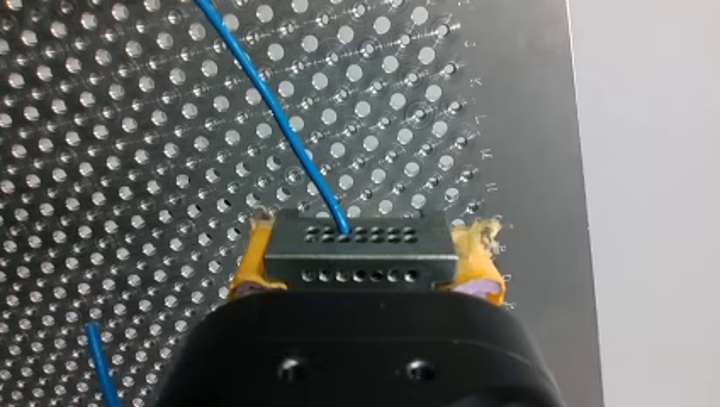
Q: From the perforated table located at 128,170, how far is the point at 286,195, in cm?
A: 10.2 cm
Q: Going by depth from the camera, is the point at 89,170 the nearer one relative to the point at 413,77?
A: no
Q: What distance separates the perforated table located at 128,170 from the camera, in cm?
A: 32.1 cm
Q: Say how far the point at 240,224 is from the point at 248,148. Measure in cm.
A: 5.1 cm
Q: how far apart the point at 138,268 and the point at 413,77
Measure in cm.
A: 22.3 cm
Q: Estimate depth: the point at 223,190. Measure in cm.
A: 31.8 cm
